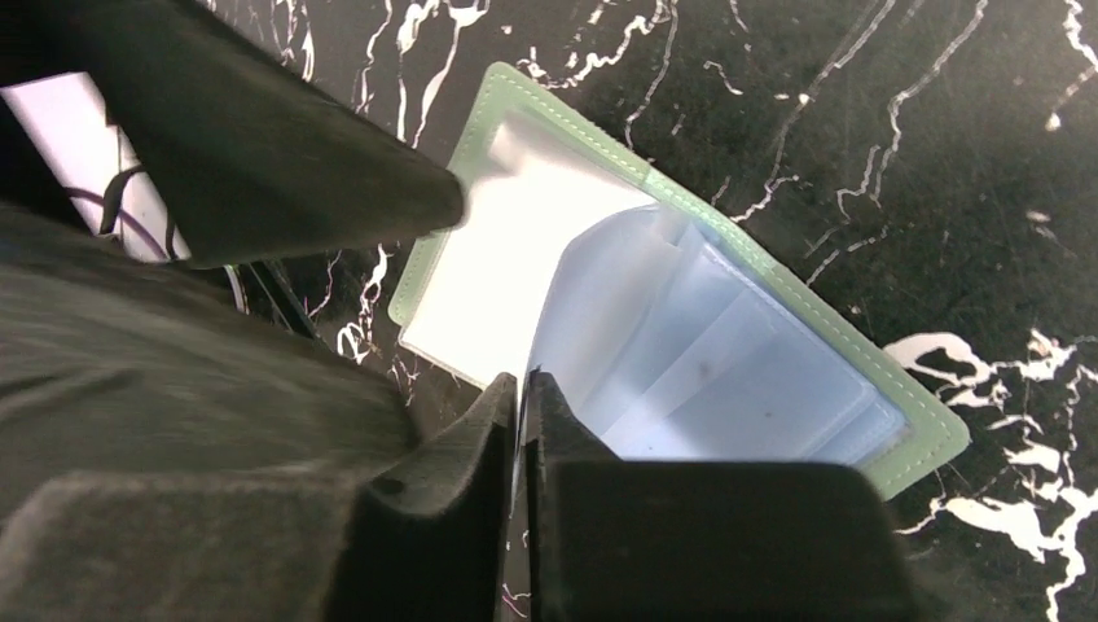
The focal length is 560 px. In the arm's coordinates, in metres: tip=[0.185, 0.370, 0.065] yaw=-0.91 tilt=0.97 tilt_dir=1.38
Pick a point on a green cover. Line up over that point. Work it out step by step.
Green cover: at (935, 439)
Spot straight below the gripper: (605, 355)
Error right in the picture ≈ 0.086 m
Error up in the picture ≈ -0.007 m
Picture right, in the arm's axes = (cos(yaw), sin(yaw)) = (cos(-0.91), sin(-0.91)) = (0.614, -0.790)
Picture up, in the arm's axes = (-sin(yaw), cos(yaw)) = (0.790, 0.614)
Move = error right × picture right + error up × picture up = 0.086 × (0.614, -0.790) + (-0.007) × (0.790, 0.614) = (0.047, -0.072) m
Goal = tip + move = (0.185, 0.370) + (0.047, -0.072) = (0.232, 0.298) m
Length of the move = √(0.047² + (-0.072)²) = 0.086 m
Lined up to begin with (within 0.02 m)? 0.086 ≥ 0.02, so no
